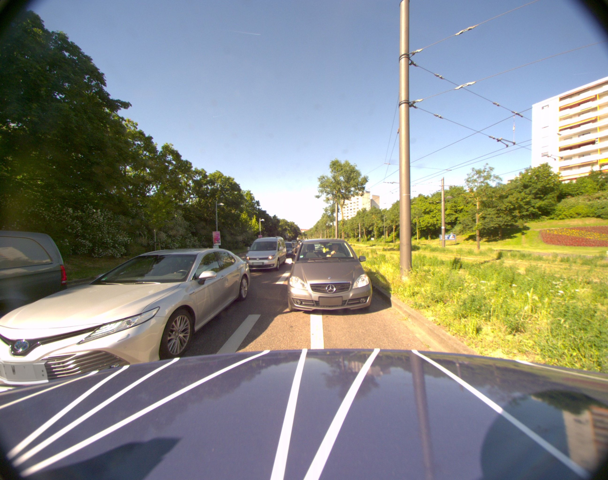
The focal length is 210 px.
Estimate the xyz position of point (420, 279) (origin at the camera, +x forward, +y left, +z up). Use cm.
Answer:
(592, -320, -103)

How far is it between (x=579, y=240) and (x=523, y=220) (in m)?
11.6

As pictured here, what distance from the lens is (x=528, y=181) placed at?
35288 mm

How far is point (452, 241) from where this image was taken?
42.6 meters

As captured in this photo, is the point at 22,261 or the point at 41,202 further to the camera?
the point at 41,202

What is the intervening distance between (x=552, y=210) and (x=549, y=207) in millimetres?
1287

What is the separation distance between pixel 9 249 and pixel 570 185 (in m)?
61.0

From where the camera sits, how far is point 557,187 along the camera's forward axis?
37.7 m

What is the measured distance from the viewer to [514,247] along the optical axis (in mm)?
30069

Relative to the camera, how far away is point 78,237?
1362 centimetres

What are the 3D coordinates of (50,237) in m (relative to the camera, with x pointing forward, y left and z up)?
(12.27, 14.65, 0.30)

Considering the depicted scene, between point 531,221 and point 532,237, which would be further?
point 531,221

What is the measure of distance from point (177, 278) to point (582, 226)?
5029cm

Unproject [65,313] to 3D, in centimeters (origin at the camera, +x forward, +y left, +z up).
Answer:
(260, 291, -86)

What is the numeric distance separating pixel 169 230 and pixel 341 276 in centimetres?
2394

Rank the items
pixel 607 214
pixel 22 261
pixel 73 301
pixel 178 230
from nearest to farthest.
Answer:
pixel 73 301 → pixel 22 261 → pixel 178 230 → pixel 607 214

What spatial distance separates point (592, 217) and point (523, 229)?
26.2 ft

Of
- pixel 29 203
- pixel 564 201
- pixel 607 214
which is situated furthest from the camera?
pixel 564 201

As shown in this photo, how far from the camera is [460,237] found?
42844mm

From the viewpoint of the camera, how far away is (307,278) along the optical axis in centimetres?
443

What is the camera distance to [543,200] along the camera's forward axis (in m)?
35.5

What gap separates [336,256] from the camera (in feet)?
19.9

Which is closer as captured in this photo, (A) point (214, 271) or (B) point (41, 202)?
(A) point (214, 271)
